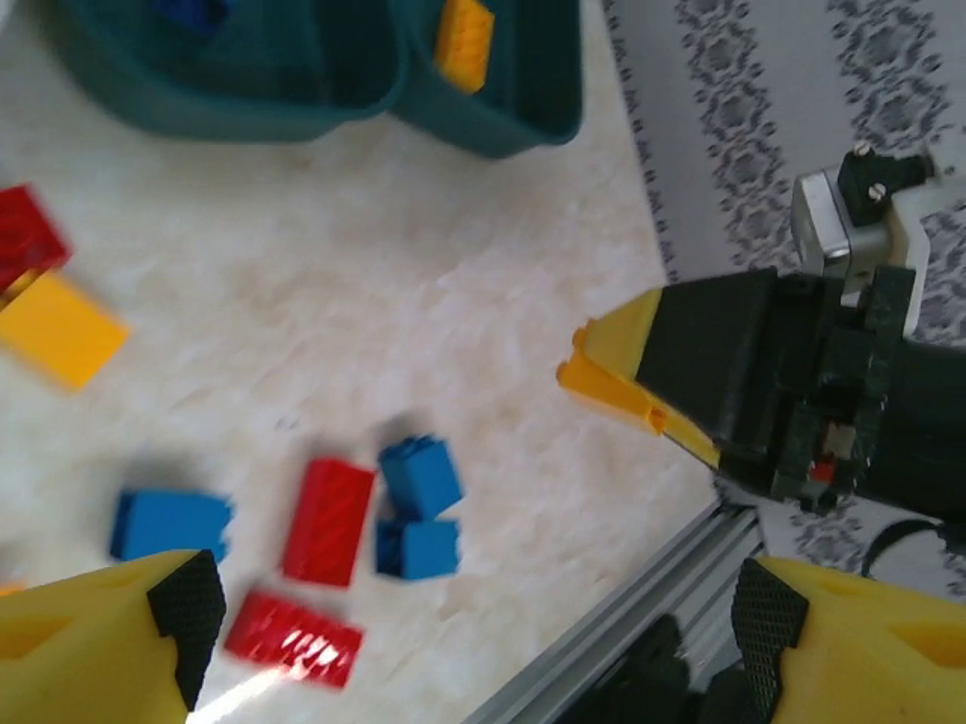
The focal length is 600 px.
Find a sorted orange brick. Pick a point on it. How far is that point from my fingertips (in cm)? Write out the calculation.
Where the fingertips would meet: at (478, 583), depth: about 9.4 cm
Sorted orange brick: at (464, 36), depth: about 41.5 cm
Forward = object depth - fingertip depth = 41.5 - 9.4 = 32.1 cm
Right of the fingertips: about -0.7 cm
Down from the fingertips: about -26.7 cm
Distance = sqrt(forward^2 + right^2 + down^2) = sqrt(32.1^2 + (-0.7)^2 + (-26.7)^2) = 41.8 cm
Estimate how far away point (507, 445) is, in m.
0.431
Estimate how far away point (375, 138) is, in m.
0.384
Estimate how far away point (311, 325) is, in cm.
33.8
